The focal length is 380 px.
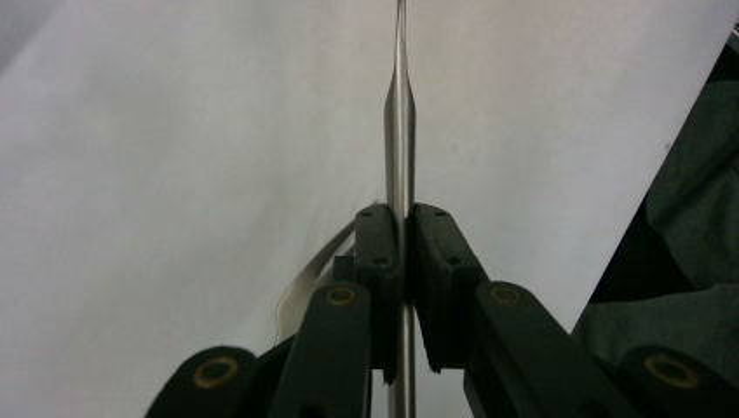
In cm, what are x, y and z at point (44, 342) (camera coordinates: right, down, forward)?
(-10.9, 4.5, 12.7)

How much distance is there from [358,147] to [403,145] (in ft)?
0.21

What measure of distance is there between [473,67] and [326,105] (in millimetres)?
65

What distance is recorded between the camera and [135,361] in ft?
0.43

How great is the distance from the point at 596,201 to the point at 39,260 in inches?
8.66

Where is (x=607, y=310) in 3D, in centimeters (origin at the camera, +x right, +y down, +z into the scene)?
(13.8, 5.9, 21.5)

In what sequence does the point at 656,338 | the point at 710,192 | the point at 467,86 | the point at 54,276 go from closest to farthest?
1. the point at 54,276
2. the point at 467,86
3. the point at 656,338
4. the point at 710,192

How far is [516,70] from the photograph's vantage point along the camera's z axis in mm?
164

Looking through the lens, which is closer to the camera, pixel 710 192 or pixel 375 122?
pixel 375 122

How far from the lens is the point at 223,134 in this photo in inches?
5.55

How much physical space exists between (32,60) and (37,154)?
33mm

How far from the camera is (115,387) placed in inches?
5.11

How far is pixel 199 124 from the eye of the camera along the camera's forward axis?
0.14 meters

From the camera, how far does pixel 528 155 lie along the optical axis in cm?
16.3

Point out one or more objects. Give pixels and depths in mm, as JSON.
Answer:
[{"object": "knife", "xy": [400, 131], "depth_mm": 88}]

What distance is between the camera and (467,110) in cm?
15.9

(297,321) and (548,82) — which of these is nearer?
(297,321)

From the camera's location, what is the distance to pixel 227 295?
0.454ft
